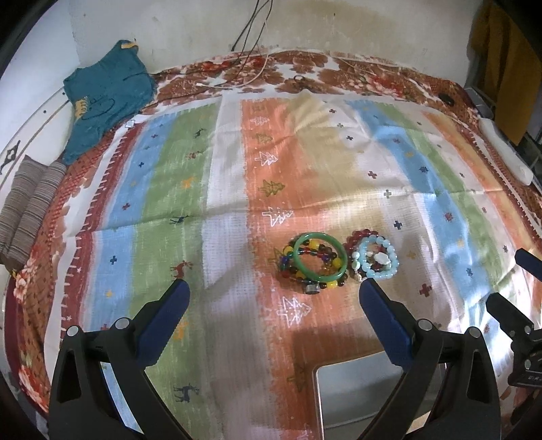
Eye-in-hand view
What's the camera depth reading for the surface at (276, 167) (inches)? Answer: around 14.2 in
What's the z-distance of the surface at (188, 66) from the camera (inches)? Answer: around 25.2 in
Depth check: which is nearer the camera, the surface at (129, 251) or the surface at (355, 92)? Answer: the surface at (129, 251)
the camera and the surface at (194, 247) more than 4 in apart? Answer: yes
Depth of the surface at (166, 172) from the viewer (inches)? Answer: around 14.0 in
